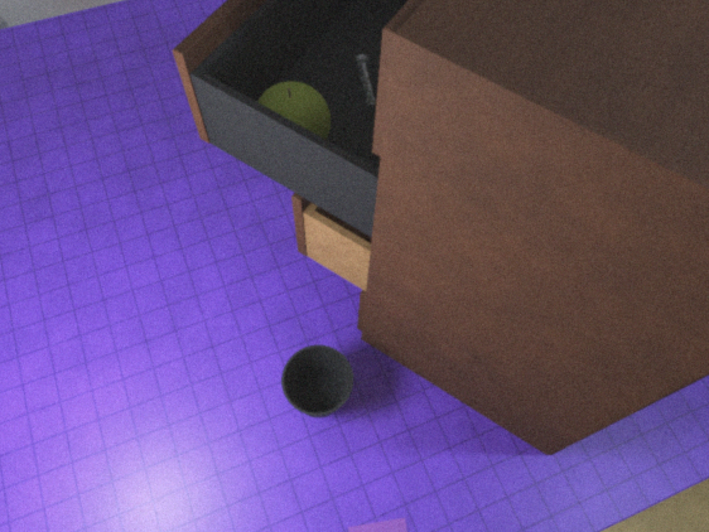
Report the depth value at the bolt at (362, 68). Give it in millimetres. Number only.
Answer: 664
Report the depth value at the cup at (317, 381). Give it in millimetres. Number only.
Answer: 800
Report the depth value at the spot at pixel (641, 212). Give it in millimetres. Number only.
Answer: 348
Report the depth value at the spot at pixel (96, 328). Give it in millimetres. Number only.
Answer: 828
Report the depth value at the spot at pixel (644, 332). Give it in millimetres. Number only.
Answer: 439
